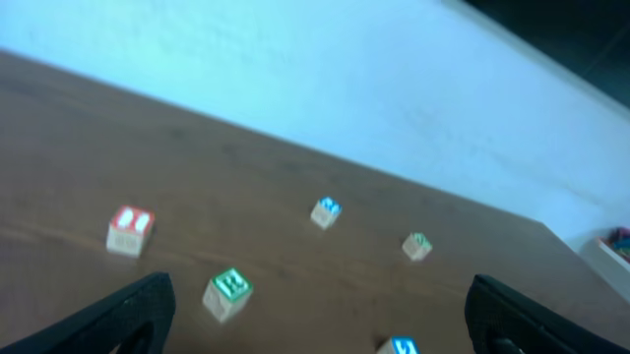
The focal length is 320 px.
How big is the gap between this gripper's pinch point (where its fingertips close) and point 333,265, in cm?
33.2

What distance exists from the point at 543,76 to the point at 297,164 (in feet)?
1.970

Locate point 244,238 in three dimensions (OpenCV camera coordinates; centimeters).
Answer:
(-8.8, 7.4, 38.8)

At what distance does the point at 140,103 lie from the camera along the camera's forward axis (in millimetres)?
533

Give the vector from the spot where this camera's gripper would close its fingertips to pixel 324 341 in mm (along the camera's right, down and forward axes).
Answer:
(8, 132, 226)

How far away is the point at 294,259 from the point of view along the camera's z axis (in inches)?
15.62

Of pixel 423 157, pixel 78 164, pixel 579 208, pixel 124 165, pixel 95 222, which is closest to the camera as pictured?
pixel 95 222

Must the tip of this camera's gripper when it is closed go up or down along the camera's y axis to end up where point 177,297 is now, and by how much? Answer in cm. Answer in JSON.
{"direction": "down", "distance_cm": 7.6}

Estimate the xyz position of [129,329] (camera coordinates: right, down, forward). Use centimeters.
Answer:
(-4.5, 3.6, 7.5)

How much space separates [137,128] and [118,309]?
0.470m

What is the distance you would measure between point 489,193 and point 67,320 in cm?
97.1

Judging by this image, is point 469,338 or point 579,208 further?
point 579,208

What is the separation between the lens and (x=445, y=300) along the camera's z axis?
462 mm

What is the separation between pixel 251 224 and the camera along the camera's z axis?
1.353ft

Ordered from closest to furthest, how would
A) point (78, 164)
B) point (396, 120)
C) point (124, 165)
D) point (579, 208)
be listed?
point (78, 164)
point (124, 165)
point (396, 120)
point (579, 208)

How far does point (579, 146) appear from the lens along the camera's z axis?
2.798ft

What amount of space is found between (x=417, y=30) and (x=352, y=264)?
18.22 inches

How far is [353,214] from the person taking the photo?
1.786 ft

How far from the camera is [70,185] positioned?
33.7cm

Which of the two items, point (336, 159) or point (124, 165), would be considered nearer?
point (124, 165)

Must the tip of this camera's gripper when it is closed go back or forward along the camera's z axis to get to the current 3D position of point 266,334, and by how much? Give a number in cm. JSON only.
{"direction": "forward", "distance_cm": 20.5}

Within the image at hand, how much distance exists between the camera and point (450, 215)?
72.2cm

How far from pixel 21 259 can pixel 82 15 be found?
42.3 centimetres

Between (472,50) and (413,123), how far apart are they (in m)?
0.185

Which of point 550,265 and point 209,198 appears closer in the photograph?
point 209,198

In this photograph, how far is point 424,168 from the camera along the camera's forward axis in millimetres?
792

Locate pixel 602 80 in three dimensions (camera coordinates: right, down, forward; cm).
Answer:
(68.1, -23.2, 75.4)
